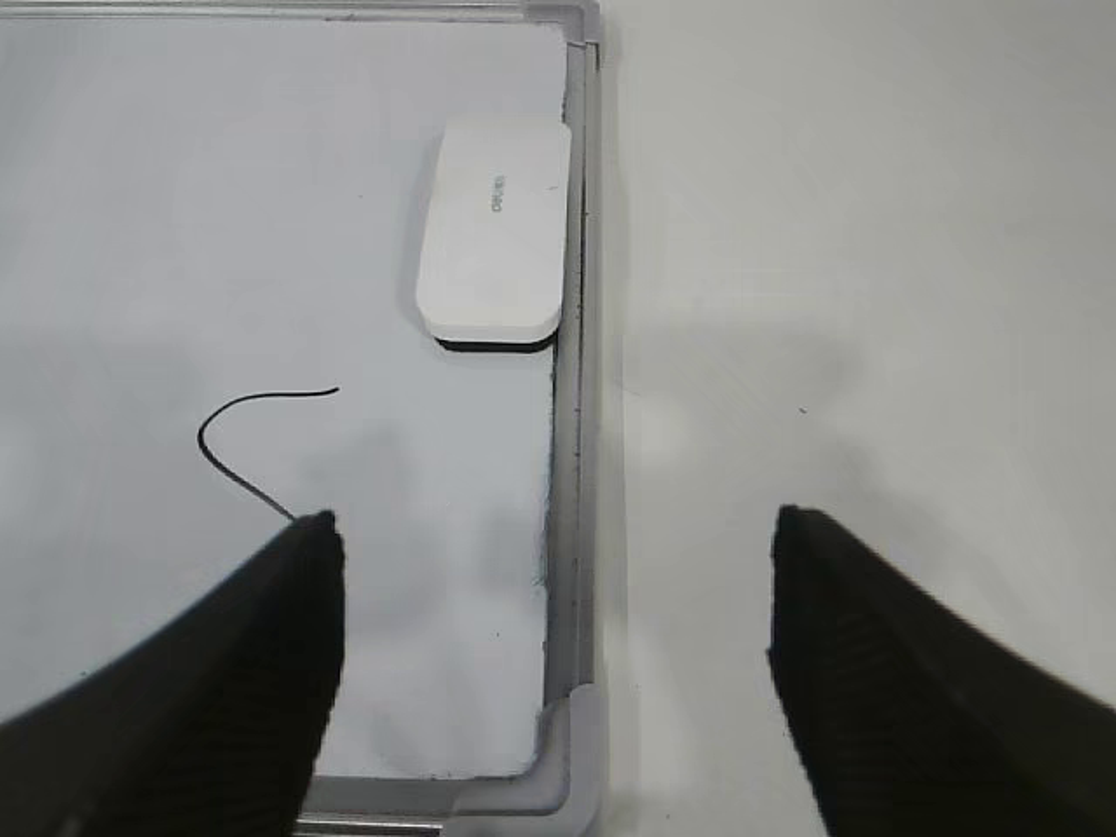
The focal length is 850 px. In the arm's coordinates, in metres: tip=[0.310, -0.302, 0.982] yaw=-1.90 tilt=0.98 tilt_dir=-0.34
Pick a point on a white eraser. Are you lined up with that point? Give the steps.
White eraser: pixel (494, 244)
Going straight down, the gripper lands at: (538, 761)
Error right in the picture ≈ -0.019 m
Error up in the picture ≈ 0.206 m
Picture right, in the arm's axes = (cos(yaw), sin(yaw)) = (cos(-1.90), sin(-1.90)) = (-0.323, -0.946)
Picture up, in the arm's axes = (-sin(yaw), cos(yaw)) = (0.946, -0.323)
Move = error right · picture right + error up · picture up = -0.019 · (-0.323, -0.946) + 0.206 · (0.946, -0.323) = (0.201, -0.049) m
Target = tip + move = (0.310, -0.302) + (0.201, -0.049) = (0.511, -0.351) m
Distance to move = √(0.201² + (-0.049)²) = 0.207 m
Lined up (within 0.02 m)? 0.207 ≥ 0.02, so no
